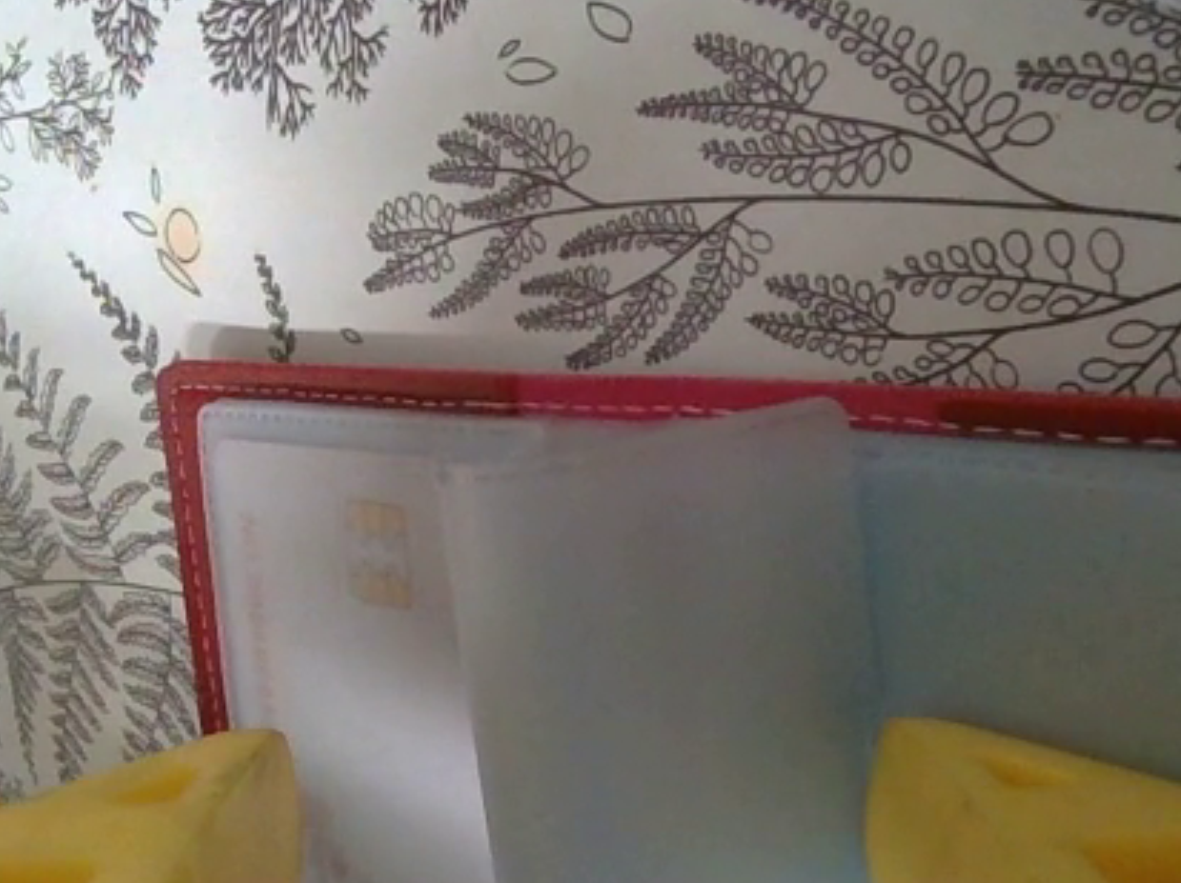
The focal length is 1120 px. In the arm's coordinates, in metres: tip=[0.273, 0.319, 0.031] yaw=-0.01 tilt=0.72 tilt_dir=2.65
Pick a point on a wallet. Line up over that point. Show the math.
Wallet: pixel (579, 635)
Spot straight below the gripper: (591, 775)
Offset right in the picture ≈ 0.003 m
Offset up in the picture ≈ 0.015 m
Picture right, in the arm's axes = (cos(yaw), sin(yaw)) = (cos(-0.01), sin(-0.01)) = (1.000, -0.010)
Picture up, in the arm's axes = (-sin(yaw), cos(yaw)) = (0.010, 1.000)
Move = offset right × picture right + offset up × picture up = 0.003 × (1.000, -0.010) + 0.015 × (0.010, 1.000) = (0.003, 0.015) m
New position = tip + move = (0.273, 0.319) + (0.003, 0.015) = (0.276, 0.334) m
Length of the move = √(0.003² + 0.015²) = 0.015 m
Lined up to begin with (within 0.02 m)? 0.015 < 0.02, so yes
